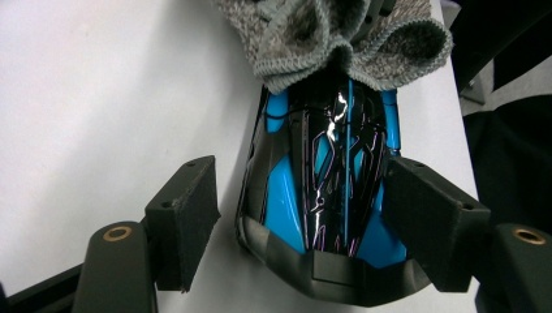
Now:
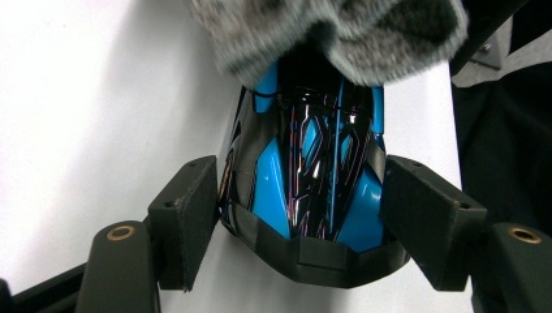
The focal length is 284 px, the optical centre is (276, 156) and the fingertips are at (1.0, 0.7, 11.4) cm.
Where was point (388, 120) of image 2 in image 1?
[404, 138]
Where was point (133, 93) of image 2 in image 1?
[155, 101]
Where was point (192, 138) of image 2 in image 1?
[212, 149]
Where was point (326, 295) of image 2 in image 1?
[343, 311]
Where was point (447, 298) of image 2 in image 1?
out of view
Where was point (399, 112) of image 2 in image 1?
[414, 132]
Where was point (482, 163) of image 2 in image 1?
[485, 188]
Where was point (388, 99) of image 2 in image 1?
[403, 117]
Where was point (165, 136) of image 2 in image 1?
[186, 145]
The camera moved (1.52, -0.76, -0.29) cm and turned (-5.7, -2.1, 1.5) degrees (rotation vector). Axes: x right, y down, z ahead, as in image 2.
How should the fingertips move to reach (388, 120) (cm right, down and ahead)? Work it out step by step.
Match in image 1: (404, 138)
Lens distortion: small
Corrected for the turn = (404, 138) rotated by (5.7, 2.1, -1.5) degrees = (417, 105)
Parallax in x = 417 - 388 = 29 px
Pixels from centre = 417 - 276 = 141 px
Depth = (focal length * move right - pixels from centre * move ahead) / parallax = (284 * 1.52 - 141 * (-0.29)) / 29 = (431.68 - (-40.89)) / 29 = 472.57 / 29 = 16.3 cm
Right of the camera = (x - centre x) * depth / focal length = (388 - 276) * 16.3 / 284 = 6.4 cm
Down from the camera = (y - centre y) * depth / focal length = (120 - 156) * 16.3 / 284 = -2.1 cm
From the fingertips = (right, down, depth) - fingertips = (6.4, -2.1, 16.3) - (1.0, 0.7, 11.4) = (5.4, -2.8, 4.9) cm
Would the fingertips close on that exact spot? no
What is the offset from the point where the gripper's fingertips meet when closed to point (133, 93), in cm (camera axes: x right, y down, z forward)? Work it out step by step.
Match in image 1: (155, 101)
Lens distortion: small
Corrected for the turn = (155, 101) rotated by (5.7, 2.1, -1.5) degrees = (163, 75)
Parallax in x = 163 - 133 = 30 px
Pixels from centre = 163 - 276 = -113 px
Depth = (focal length * move right - pixels from centre * move ahead) / parallax = (284 * 1.52 - (-113) * (-0.29)) / 30 = (431.68 - 32.77) / 30 = 398.91 / 30 = 13.3 cm
Right of the camera = (x - centre x) * depth / focal length = (133 - 276) * 13.3 / 284 = -6.7 cm
Down from the camera = (y - centre y) * depth / focal length = (93 - 156) * 13.3 / 284 = -3.0 cm
From the fingertips = (right, down, depth) - fingertips = (-6.7, -3.0, 13.3) - (1.0, 0.7, 11.4) = (-7.7, -3.7, 1.9) cm
Would the fingertips close on that exact spot? no
